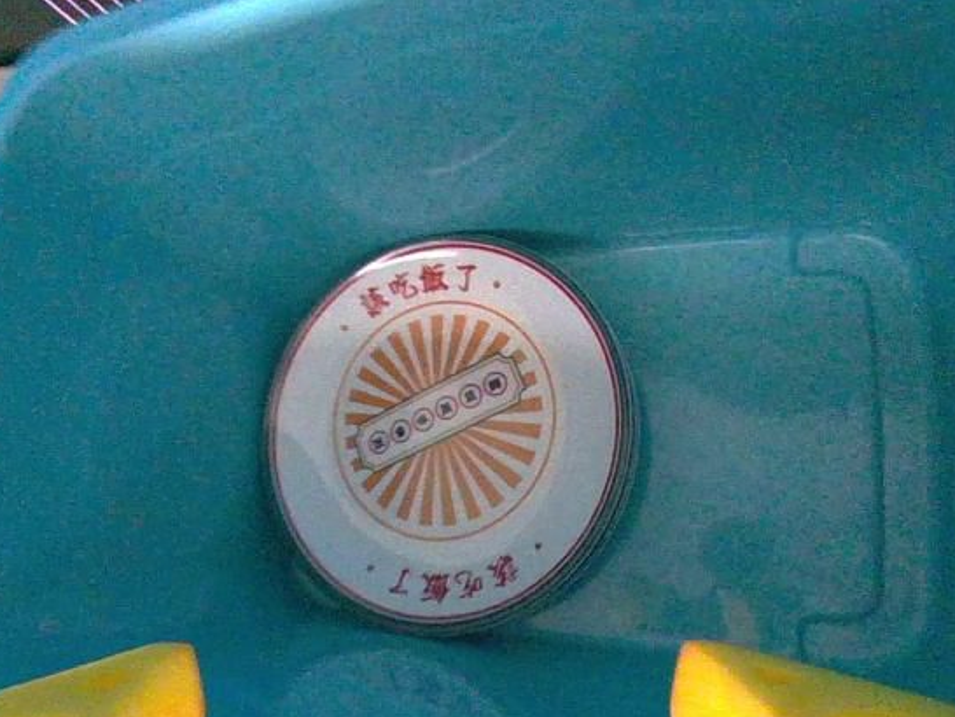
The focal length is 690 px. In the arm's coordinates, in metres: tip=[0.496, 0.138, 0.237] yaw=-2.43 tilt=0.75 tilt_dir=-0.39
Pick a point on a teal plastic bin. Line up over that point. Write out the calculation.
Teal plastic bin: pixel (747, 172)
Going straight down, the gripper lands at: (636, 593)
Offset right in the picture ~ 0.057 m
Offset up in the picture ~ 0.156 m
Picture right, in the arm's axes = (cos(yaw), sin(yaw)) = (cos(-2.43), sin(-2.43)) = (-0.757, -0.653)
Picture up, in the arm's axes = (-sin(yaw), cos(yaw)) = (0.653, -0.757)
Move = offset right * picture right + offset up * picture up = 0.057 * (-0.757, -0.653) + 0.156 * (0.653, -0.757) = (0.059, -0.155) m
New position = tip + move = (0.496, 0.138) + (0.059, -0.155) = (0.555, -0.017) m
Length of the move = sqrt(0.059**2 + (-0.155)**2) = 0.166 m
Lined up before the move (within 0.02 m)? 0.166 >= 0.02, so no
